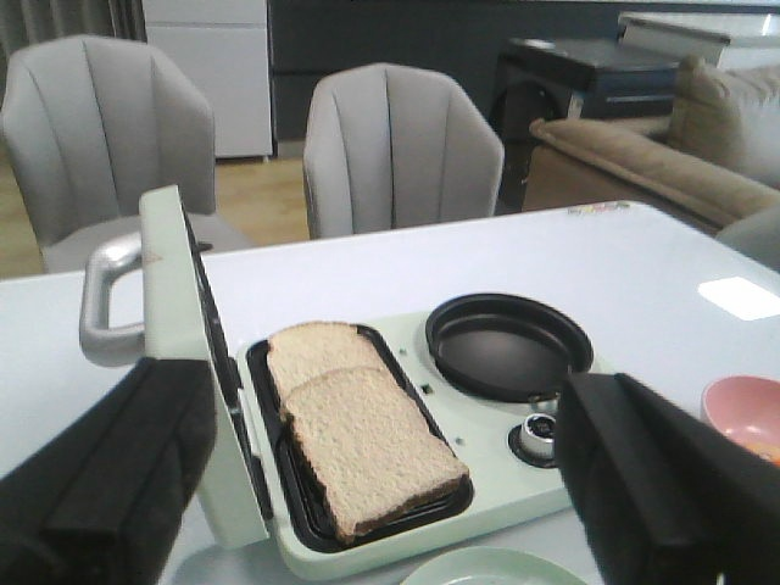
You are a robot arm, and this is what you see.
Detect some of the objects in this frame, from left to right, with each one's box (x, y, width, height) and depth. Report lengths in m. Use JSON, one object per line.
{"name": "gray chair", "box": [0, 35, 254, 237], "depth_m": 1.508}
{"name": "bread slice", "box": [267, 322, 118, 95], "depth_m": 0.570}
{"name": "bread slice", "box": [286, 367, 183, 177], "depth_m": 0.452}
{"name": "gray chair", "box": [303, 63, 200, 175], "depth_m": 1.424}
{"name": "black round pan", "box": [425, 294, 169, 108], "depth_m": 0.623}
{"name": "brown sofa", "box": [523, 57, 257, 177], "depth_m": 1.818}
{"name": "beige cushion", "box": [668, 57, 112, 131], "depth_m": 1.777}
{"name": "pink bowl", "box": [702, 375, 78, 89], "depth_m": 0.597}

